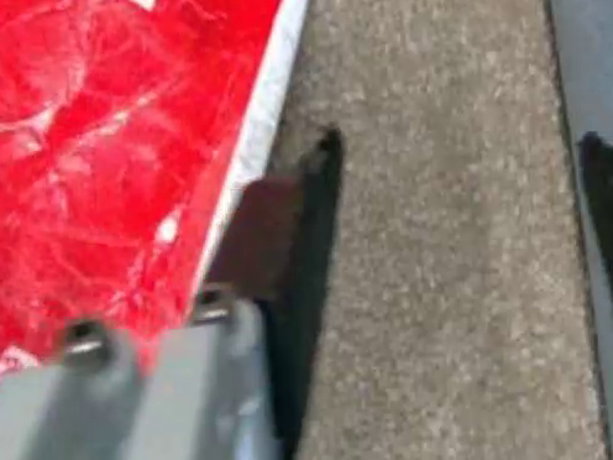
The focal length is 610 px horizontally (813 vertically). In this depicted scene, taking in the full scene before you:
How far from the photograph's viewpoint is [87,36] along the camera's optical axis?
0.432 feet

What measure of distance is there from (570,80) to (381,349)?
0.09 meters

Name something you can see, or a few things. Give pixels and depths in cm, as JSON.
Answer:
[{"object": "red-and-white packet", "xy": [111, 132], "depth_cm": 13.6}]

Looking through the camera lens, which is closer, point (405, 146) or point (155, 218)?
point (155, 218)

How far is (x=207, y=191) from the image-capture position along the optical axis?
0.14 meters

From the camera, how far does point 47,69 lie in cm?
12.9

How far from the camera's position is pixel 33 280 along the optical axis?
0.434ft

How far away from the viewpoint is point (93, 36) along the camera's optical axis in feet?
0.43

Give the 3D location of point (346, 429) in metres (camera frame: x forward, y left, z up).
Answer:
(0.168, -0.012, -0.041)

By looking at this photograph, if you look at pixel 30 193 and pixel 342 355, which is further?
pixel 342 355

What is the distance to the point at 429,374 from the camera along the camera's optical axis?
0.18m

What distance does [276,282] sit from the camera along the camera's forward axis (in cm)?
9.2

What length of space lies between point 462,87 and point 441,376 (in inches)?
2.62

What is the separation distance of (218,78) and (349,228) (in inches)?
1.86

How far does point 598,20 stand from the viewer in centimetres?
16.5

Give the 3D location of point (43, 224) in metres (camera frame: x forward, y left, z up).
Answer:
(0.132, 0.051, 0.001)

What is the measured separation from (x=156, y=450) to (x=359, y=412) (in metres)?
0.11
